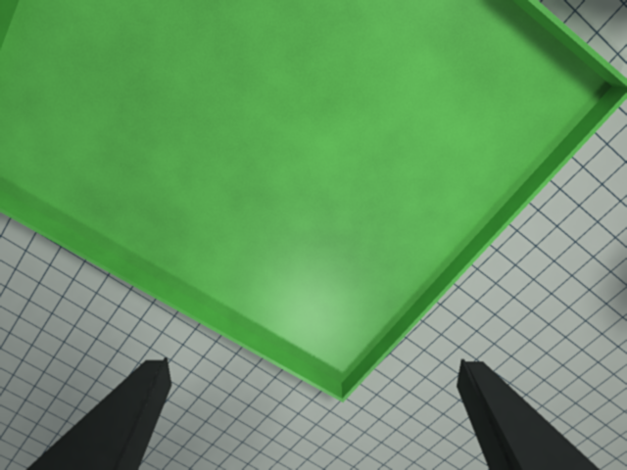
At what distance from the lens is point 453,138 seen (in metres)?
0.251

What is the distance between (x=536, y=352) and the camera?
31.0cm

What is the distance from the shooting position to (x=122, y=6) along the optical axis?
229 mm

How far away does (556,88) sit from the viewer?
24.0cm

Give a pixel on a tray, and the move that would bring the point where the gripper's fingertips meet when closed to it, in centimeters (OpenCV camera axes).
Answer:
[290,154], offset (-1.3, -8.0, 14.3)

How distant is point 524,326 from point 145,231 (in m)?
0.254

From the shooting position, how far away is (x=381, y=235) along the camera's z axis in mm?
275

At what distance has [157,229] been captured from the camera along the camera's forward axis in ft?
0.909

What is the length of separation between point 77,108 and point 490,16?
22.4 centimetres

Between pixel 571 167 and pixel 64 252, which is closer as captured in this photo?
pixel 571 167

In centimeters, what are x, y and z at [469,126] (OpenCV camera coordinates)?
(8.6, -6.0, 24.9)

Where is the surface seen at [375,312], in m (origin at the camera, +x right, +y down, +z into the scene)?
(0.041, 0.051, 0.297)

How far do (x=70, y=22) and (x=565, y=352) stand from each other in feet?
1.189

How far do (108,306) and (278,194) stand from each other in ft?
0.469

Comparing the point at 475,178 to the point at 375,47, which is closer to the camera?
the point at 375,47

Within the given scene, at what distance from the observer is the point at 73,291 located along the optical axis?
0.299m

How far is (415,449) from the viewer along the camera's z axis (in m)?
0.348

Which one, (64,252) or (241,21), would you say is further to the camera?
(64,252)
